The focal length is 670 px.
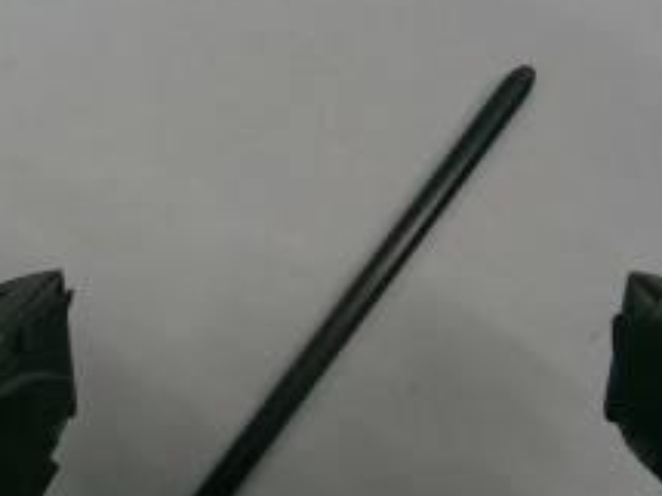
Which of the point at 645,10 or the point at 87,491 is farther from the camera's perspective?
the point at 645,10

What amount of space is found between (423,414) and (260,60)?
77 mm

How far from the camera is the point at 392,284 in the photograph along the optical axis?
13.2 centimetres

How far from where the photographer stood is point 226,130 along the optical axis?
132 mm

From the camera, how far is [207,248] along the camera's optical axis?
12.9cm

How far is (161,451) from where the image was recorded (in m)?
0.124

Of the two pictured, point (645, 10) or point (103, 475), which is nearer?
point (103, 475)

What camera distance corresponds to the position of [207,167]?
0.430 ft

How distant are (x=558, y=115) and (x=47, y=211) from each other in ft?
0.339

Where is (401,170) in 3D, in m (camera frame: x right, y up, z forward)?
(0.014, 0.015, 0.135)

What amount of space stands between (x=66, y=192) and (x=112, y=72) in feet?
0.084

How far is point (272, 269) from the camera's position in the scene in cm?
13.0

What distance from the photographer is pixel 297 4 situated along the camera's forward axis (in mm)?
137

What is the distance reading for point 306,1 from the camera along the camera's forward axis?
137 mm

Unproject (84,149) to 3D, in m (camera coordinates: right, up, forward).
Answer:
(-0.048, 0.019, 0.129)

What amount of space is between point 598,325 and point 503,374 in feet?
0.071

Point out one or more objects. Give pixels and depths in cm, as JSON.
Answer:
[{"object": "thin dark pen", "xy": [349, 312], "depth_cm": 13.0}]
